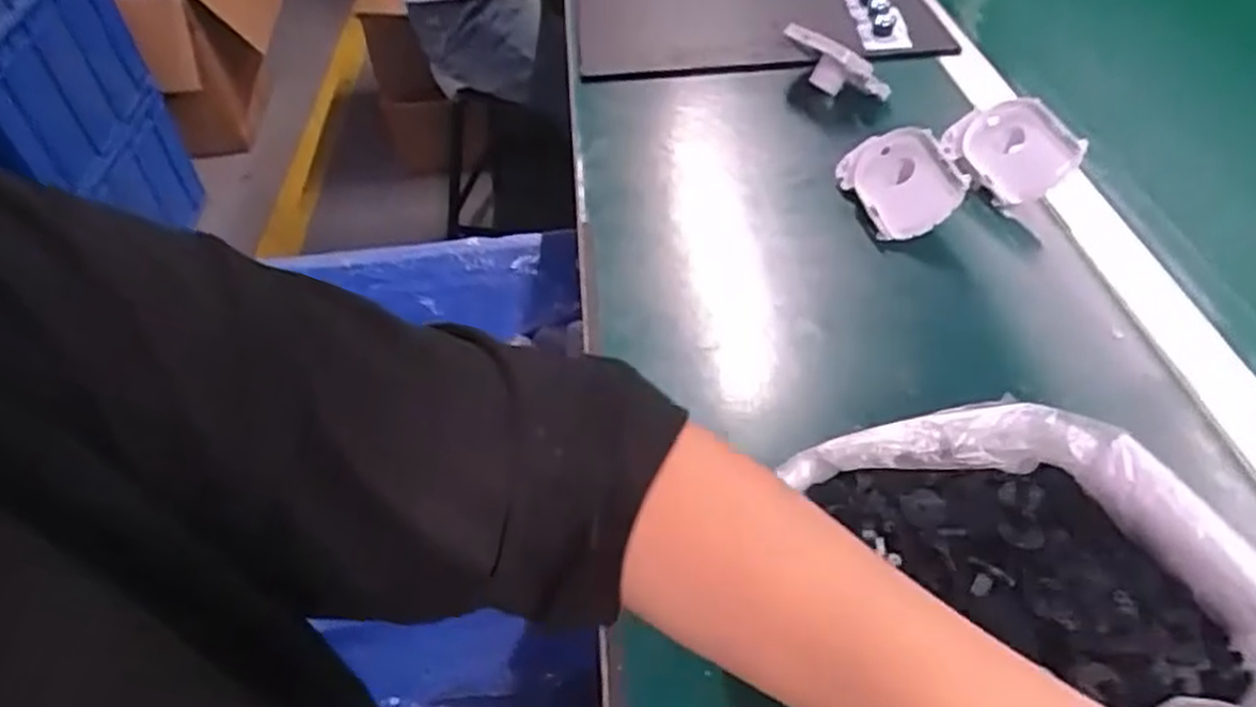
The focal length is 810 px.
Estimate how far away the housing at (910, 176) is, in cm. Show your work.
Opposite edges: (865, 139), (931, 231)
Real size ≈ 8.3 cm
Size in the image = √((931 - 865)² + (231 - 139)²) = 113 px
Distance = focal length · real size / size in the image = 810 · 8.3 / 113 = 59.5 cm
